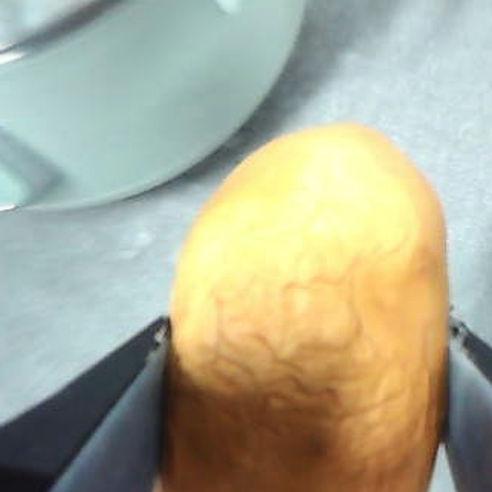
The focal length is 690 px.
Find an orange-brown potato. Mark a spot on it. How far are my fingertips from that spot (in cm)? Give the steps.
Where the fingertips would meet: pixel (320, 366), depth ~ 12.3 cm
Orange-brown potato: pixel (310, 303), depth ~ 9.8 cm
Ahead = object depth - fingertip depth = 9.8 - 12.3 = -2.5 cm
Right of the fingertips ~ -0.2 cm
Down from the fingertips ~ -1.5 cm
Total distance = sqrt(ahead**2 + right**2 + down**2) = sqrt((-2.5)**2 + (-0.2)**2 + (-1.5)**2) = 2.9 cm
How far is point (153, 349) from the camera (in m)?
0.112
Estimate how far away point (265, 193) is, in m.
0.109
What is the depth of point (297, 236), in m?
0.102
